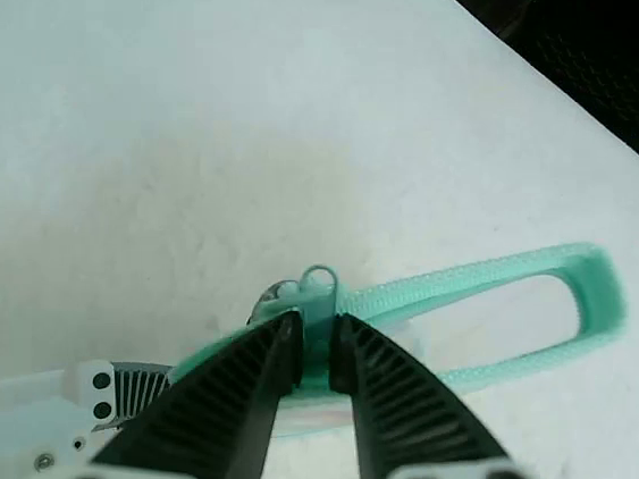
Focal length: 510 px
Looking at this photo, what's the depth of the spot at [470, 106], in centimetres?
approx. 37.7 cm
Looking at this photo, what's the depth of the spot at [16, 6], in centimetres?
approx. 34.9 cm
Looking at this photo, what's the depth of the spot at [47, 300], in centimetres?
approx. 30.7 cm
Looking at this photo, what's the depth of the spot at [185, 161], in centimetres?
approx. 33.9 cm
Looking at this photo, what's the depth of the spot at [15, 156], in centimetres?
approx. 32.6 cm
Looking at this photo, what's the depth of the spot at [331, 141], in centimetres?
approx. 35.6 cm
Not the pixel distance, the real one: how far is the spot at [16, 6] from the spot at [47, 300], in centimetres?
approx. 20.1 cm
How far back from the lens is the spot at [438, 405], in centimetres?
approx. 9.6 cm
